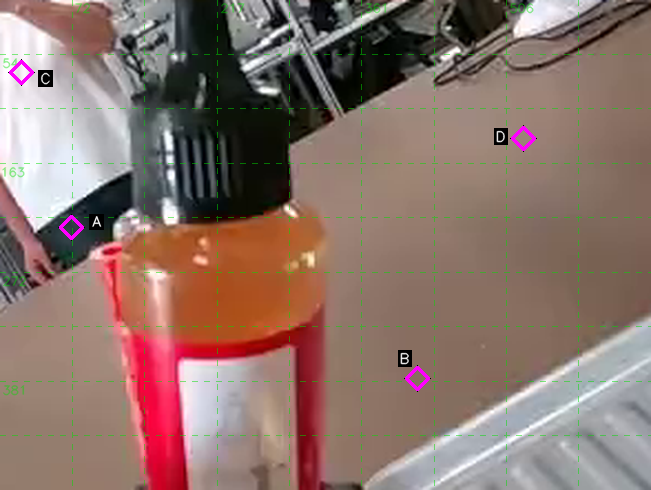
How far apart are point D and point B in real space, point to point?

I'd say 36.5 centimeters.

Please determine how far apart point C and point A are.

roughly 37.2 centimeters

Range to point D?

The camera is 73.4 centimeters from point D.

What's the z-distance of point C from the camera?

Its depth is about 192.4 centimeters.

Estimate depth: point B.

Close to 42.8 centimeters.

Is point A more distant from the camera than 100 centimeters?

yes

